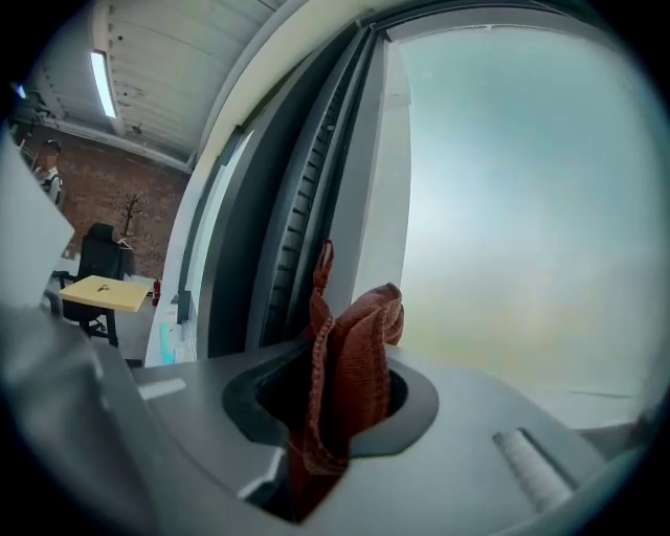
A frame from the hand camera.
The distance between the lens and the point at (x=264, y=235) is 12 cm.
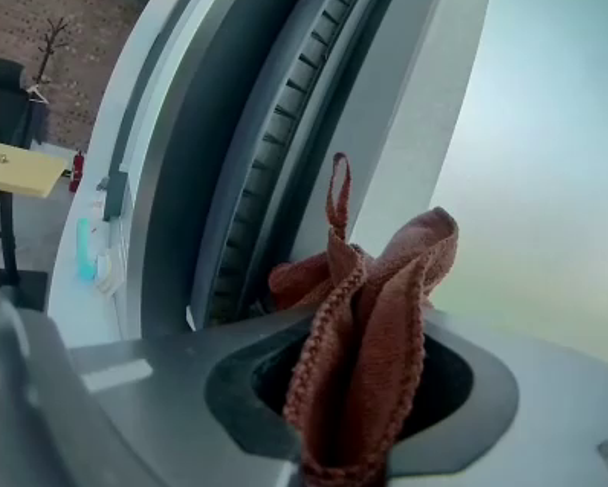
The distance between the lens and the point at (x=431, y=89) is 12 cm.
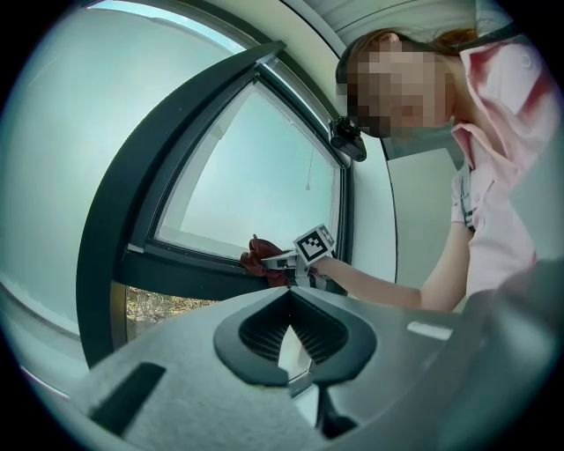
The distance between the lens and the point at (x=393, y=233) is 62 cm.
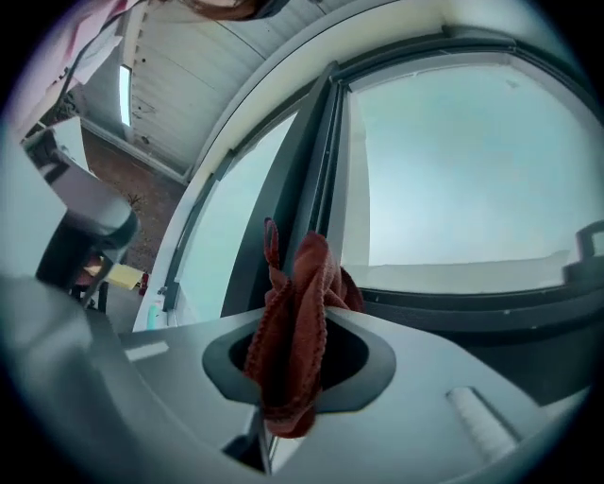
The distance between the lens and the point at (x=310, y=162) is 24 cm.
